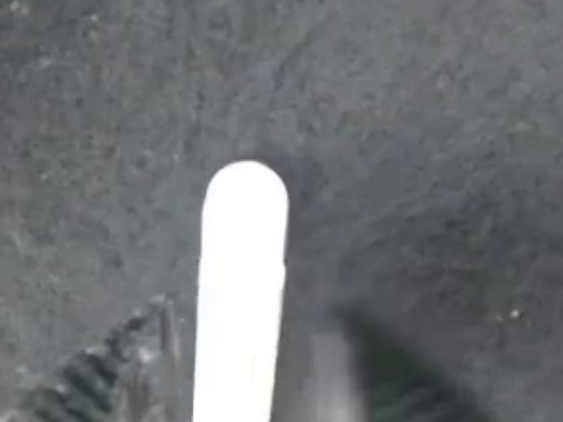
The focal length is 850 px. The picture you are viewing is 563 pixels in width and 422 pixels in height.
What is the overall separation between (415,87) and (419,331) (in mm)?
42

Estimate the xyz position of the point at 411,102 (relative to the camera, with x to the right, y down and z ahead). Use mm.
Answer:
(19, -16, 125)

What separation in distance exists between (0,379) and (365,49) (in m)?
0.09

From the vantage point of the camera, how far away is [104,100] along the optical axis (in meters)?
0.13

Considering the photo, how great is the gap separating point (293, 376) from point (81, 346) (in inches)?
1.46

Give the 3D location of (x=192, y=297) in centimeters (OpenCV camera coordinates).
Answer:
(-1.4, 1.4, 13.5)

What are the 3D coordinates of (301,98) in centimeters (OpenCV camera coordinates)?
(0.3, -1.7, 12.5)

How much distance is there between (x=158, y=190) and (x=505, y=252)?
0.06 meters

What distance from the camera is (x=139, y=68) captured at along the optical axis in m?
0.12

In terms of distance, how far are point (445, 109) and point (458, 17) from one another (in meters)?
0.01

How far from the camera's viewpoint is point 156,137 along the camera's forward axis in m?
0.13

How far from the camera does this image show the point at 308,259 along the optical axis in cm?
13.6

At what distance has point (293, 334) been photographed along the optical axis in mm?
136

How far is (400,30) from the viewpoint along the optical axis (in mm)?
120

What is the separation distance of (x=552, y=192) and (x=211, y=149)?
0.170 feet

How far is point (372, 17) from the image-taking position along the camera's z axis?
12.0 cm

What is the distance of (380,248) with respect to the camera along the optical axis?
136mm

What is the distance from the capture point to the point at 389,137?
0.418ft
